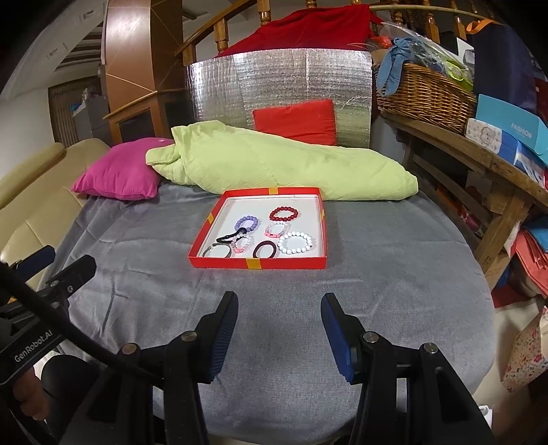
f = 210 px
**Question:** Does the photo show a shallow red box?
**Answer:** yes

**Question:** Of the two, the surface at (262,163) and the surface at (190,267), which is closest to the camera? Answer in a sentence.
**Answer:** Between the surface at (262,163) and the surface at (190,267), the one closer to the camera is the surface at (190,267).

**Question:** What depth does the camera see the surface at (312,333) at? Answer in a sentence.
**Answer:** As far as I can tell, the surface at (312,333) is 0.283 m from the camera.

